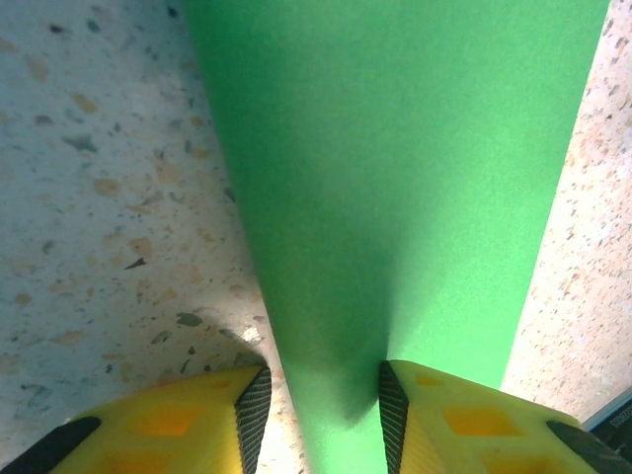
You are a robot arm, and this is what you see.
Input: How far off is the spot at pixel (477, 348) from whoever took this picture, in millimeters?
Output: 133
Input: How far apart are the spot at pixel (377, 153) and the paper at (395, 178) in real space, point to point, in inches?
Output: 0.3
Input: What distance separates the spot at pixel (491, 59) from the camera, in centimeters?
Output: 7.4
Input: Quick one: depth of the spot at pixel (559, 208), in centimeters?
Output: 12.0
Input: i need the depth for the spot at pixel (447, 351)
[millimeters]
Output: 121
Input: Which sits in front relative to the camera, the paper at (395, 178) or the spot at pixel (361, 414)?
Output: paper at (395, 178)
